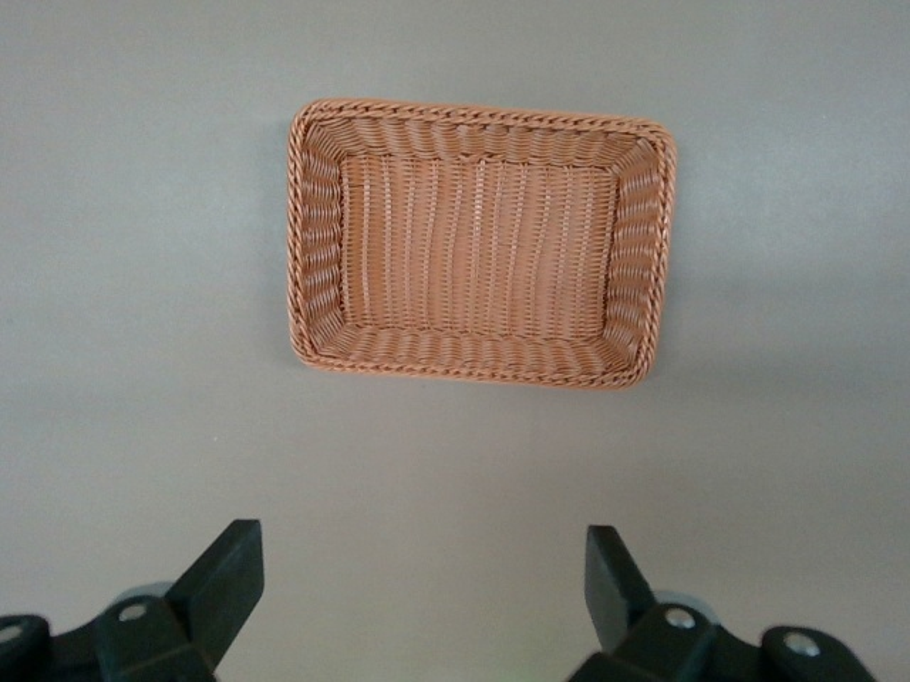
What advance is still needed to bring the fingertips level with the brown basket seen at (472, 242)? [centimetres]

approx. 40.5 cm

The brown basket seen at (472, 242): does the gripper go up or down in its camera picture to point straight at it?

up

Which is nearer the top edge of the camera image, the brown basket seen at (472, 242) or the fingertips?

the brown basket seen at (472, 242)

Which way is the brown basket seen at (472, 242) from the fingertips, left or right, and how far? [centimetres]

right: 2.3 cm

